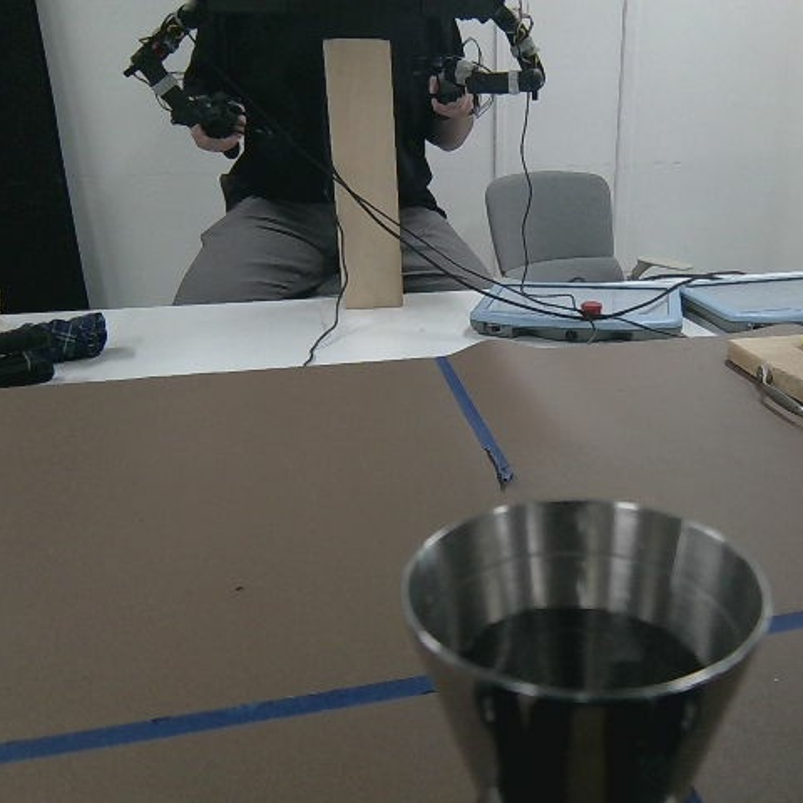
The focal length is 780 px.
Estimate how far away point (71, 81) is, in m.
2.097
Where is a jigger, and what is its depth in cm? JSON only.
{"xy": [584, 644], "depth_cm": 18.5}
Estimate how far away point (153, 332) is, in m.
1.124
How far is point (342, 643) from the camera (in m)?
0.319
